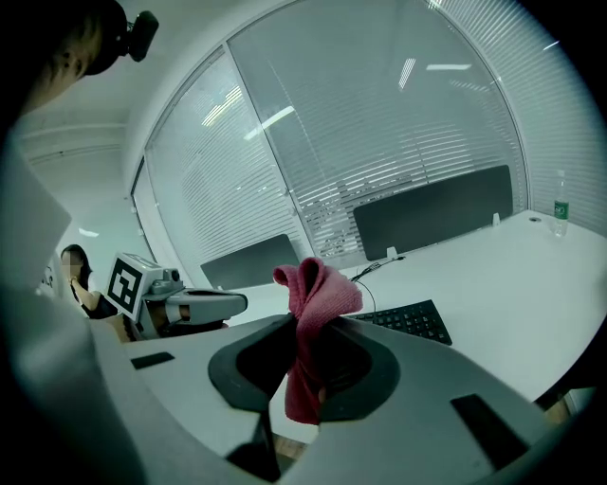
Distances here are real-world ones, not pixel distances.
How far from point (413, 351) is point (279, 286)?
73.7cm

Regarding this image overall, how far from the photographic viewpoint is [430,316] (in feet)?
0.774

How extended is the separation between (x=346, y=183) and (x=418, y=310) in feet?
1.645

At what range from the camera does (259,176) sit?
0.639 metres

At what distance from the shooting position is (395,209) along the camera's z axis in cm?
48.3

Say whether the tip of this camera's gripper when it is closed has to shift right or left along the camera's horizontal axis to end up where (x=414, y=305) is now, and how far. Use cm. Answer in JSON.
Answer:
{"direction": "right", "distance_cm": 27.1}

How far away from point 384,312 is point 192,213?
1194 mm

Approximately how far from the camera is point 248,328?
7.5 cm

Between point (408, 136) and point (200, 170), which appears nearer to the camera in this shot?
point (408, 136)

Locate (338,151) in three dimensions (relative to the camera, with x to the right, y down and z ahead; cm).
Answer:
(12.8, -37.6, 51.4)

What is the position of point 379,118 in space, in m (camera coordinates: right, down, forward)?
(0.288, -0.492, 0.419)

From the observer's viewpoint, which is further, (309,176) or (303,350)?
(309,176)

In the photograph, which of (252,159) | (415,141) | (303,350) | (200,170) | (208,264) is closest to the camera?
(303,350)

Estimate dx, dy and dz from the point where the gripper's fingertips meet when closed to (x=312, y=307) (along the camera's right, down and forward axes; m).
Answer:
(0.011, -0.010, -0.015)

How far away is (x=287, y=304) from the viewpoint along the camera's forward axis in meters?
0.549

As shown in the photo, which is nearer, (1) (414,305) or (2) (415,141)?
(1) (414,305)

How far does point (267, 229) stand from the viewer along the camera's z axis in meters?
0.725

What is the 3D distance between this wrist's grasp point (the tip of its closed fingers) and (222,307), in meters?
0.123

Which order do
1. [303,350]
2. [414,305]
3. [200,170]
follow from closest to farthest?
[303,350], [414,305], [200,170]

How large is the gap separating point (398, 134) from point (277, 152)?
51.6cm

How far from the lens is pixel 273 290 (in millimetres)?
707

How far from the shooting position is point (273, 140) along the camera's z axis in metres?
0.565

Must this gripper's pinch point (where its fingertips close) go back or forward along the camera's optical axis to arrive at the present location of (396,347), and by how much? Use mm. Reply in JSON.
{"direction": "back", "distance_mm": 58}

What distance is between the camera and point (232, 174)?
0.670 meters

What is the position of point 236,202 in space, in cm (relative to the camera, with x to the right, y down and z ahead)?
(-38.0, -22.6, 71.8)

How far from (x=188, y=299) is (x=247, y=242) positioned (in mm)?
683

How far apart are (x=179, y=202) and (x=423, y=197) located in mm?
1454
